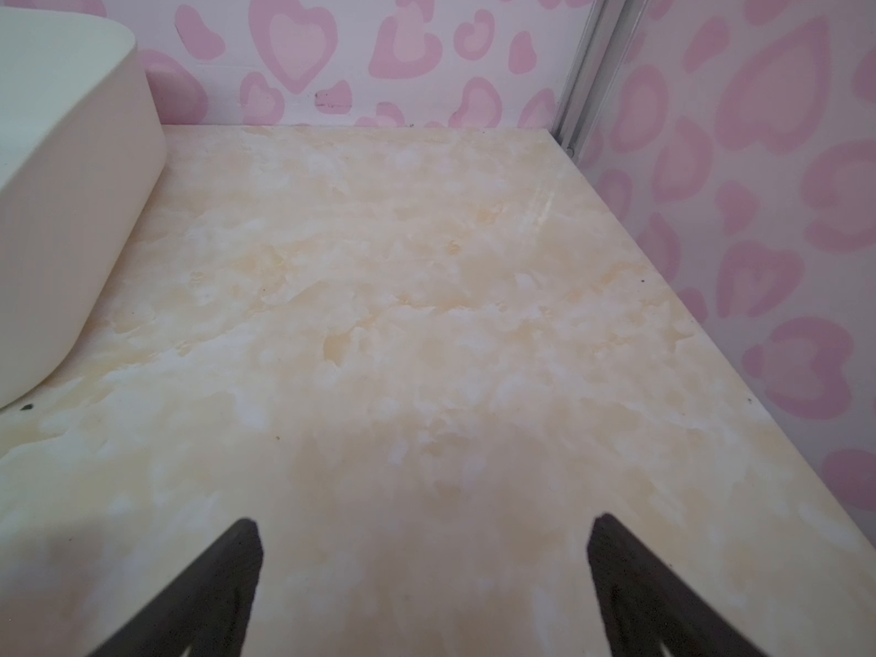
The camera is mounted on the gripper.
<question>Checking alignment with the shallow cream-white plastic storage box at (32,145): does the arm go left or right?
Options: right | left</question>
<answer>left</answer>
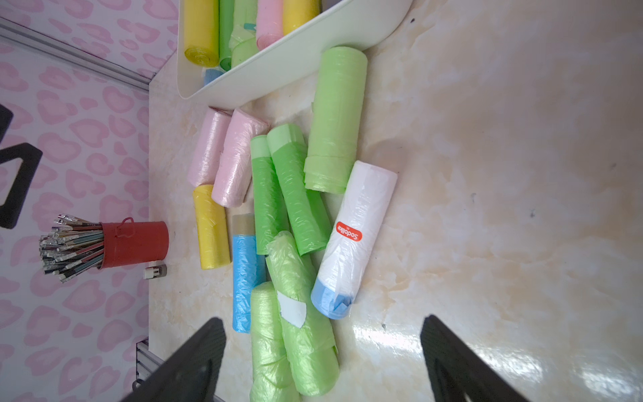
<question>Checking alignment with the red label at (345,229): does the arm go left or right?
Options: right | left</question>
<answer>right</answer>
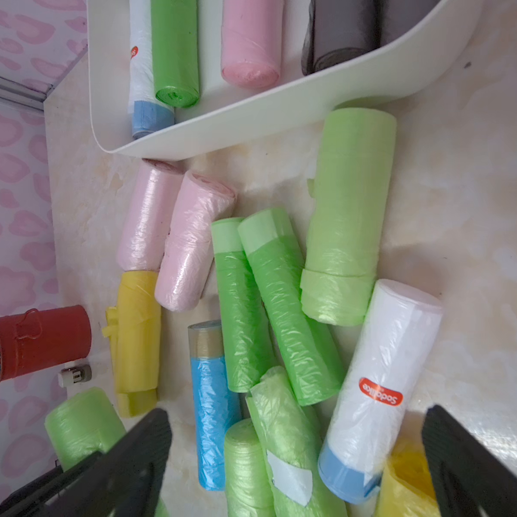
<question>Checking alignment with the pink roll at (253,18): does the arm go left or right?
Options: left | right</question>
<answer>left</answer>
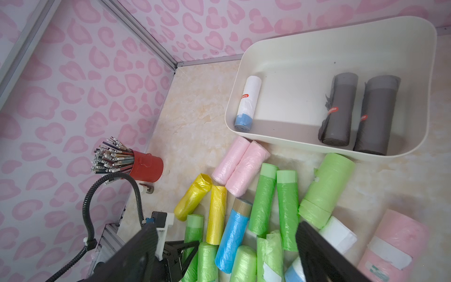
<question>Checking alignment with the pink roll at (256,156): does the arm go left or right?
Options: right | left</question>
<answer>right</answer>
